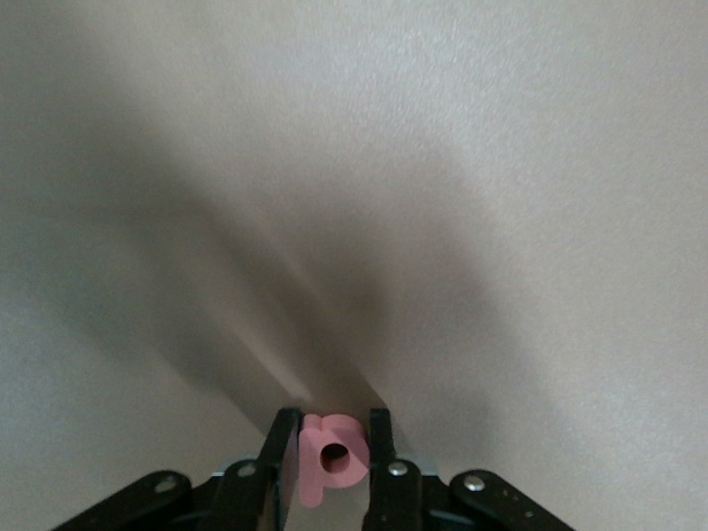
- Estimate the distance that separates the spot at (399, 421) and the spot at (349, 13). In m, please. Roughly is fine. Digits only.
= 0.13
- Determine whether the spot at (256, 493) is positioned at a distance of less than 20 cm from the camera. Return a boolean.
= true
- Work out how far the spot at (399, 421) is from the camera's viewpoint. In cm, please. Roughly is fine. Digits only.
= 15
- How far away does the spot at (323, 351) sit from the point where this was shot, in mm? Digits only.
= 150
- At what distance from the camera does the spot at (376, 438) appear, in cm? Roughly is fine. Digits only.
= 14
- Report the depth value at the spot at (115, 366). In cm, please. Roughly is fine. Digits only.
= 16
